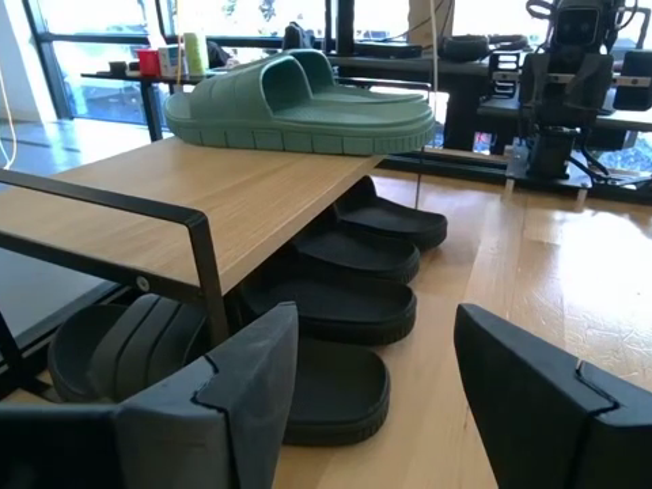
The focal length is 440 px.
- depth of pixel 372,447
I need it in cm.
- Close to 27.8cm.
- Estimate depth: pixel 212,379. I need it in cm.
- Roughly 6.7cm.
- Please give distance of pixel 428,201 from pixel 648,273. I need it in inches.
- They're about 11.4in apart.
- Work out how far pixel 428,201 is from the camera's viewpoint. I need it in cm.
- It's 65.1cm away.
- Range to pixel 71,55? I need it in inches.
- About 146.1in from the camera.
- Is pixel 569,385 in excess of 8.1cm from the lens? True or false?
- false
